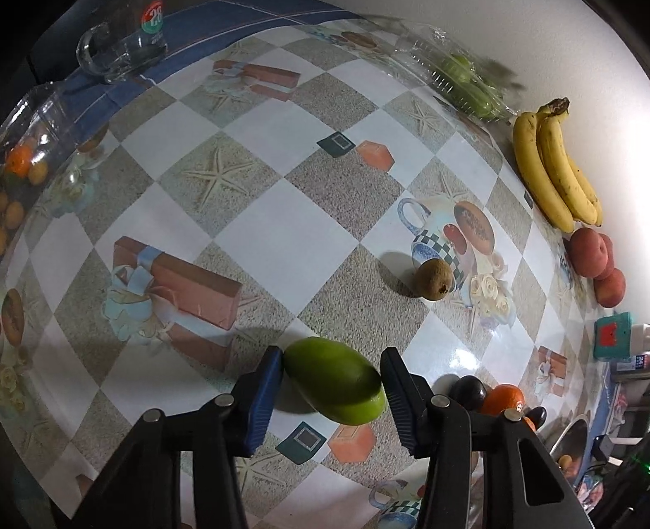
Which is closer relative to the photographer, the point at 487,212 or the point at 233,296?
the point at 233,296

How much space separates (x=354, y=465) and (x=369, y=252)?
0.137 metres

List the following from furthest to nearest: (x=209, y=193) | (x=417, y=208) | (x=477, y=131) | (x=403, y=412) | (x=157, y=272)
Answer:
1. (x=477, y=131)
2. (x=417, y=208)
3. (x=209, y=193)
4. (x=157, y=272)
5. (x=403, y=412)

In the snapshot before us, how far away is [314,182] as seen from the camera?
6.42 inches

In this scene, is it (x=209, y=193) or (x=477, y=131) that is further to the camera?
(x=477, y=131)

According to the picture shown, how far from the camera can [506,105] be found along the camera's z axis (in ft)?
0.662

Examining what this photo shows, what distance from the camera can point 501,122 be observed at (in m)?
0.276

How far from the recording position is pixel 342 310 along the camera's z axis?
145 mm

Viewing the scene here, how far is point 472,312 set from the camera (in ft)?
0.550

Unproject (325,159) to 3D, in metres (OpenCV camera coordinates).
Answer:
(0.000, -0.075, 0.170)

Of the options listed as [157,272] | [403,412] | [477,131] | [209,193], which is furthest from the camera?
[477,131]

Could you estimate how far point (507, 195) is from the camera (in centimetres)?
21.5

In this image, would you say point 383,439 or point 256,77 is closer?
point 383,439

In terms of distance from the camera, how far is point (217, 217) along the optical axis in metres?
0.142

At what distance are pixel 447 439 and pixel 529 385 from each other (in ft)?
0.712

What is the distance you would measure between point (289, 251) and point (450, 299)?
0.116 m

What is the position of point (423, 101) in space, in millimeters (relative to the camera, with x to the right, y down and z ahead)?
(104, -180, 220)

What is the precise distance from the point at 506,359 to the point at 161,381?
256 mm

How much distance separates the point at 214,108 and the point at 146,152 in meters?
0.063

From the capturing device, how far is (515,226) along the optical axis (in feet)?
0.676

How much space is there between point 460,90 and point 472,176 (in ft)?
0.439

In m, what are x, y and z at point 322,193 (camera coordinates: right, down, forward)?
(-0.002, -0.046, 0.162)

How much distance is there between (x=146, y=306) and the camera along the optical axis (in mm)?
118
